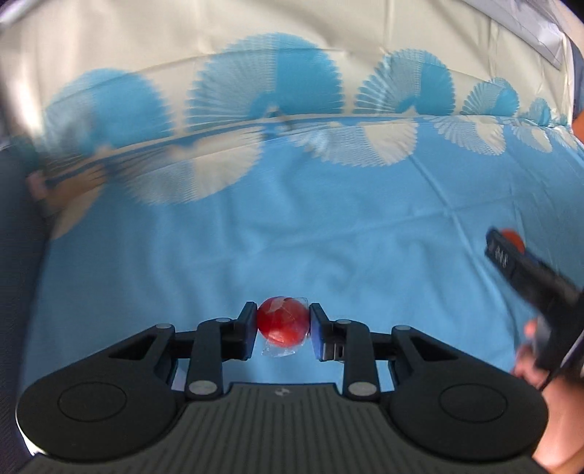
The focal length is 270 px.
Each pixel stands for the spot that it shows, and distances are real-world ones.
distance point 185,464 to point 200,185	39.6 centimeters
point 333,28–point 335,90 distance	11.9 centimeters
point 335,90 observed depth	42.4 centimeters
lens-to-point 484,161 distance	41.4 centimeters
